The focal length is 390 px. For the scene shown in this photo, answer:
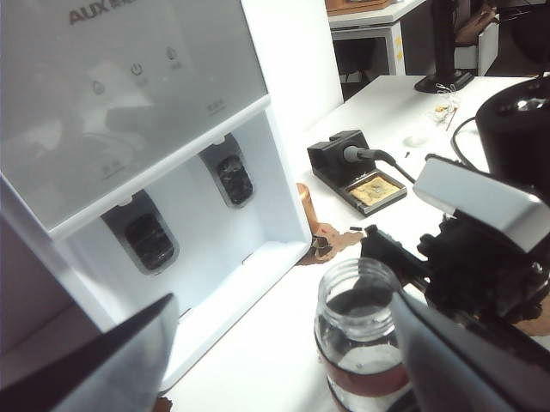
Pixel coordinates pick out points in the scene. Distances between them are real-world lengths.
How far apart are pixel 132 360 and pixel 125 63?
257 mm

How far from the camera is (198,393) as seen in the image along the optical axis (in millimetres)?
395

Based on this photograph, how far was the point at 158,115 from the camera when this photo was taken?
1.017 feet

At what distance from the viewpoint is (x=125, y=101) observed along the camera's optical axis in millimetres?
291

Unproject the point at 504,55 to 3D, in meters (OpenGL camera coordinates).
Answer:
(0.962, 0.661, -1.699)

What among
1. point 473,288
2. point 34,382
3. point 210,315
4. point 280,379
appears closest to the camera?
point 34,382

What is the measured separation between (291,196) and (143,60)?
0.225m

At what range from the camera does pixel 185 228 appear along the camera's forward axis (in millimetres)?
415

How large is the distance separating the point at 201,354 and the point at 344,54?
162.4 cm

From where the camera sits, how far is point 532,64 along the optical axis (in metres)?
1.401

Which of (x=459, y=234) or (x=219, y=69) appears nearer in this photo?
(x=459, y=234)

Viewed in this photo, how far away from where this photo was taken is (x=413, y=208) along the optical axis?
51.9 cm

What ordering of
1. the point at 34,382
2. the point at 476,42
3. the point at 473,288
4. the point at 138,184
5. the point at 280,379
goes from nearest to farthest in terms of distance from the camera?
the point at 34,382, the point at 473,288, the point at 138,184, the point at 280,379, the point at 476,42

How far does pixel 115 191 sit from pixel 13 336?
376 mm

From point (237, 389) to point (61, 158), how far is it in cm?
26.6

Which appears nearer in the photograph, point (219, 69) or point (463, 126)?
point (219, 69)

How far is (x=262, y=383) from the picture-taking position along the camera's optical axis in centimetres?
38.4

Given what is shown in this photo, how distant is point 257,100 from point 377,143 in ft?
1.137

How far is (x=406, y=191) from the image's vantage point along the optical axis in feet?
1.766

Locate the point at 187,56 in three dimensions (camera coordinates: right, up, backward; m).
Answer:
(-0.076, 0.122, -0.316)

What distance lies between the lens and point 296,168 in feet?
2.217

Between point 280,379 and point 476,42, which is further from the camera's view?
point 476,42

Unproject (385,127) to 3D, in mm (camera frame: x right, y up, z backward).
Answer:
(184, 143, -698)
